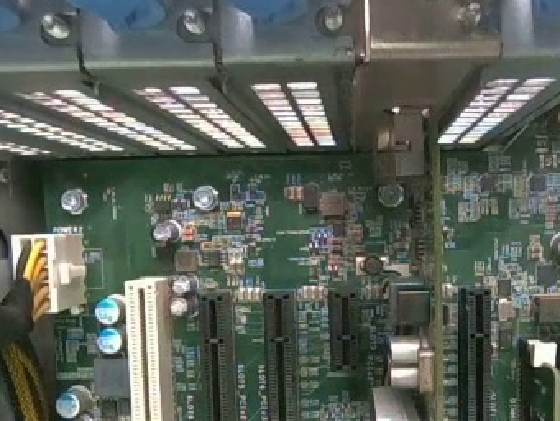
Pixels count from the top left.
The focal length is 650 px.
Of the green motherboard located at 304,212 and point 532,27, the shallower in depth is point 532,27.
From where the picture was taken, point 527,311 is about 19.8 centimeters away.
Between point 481,211 and point 503,117, the one closer to the camera is point 503,117.
The camera sees point 22,356 at a depth of 19.8 centimeters.
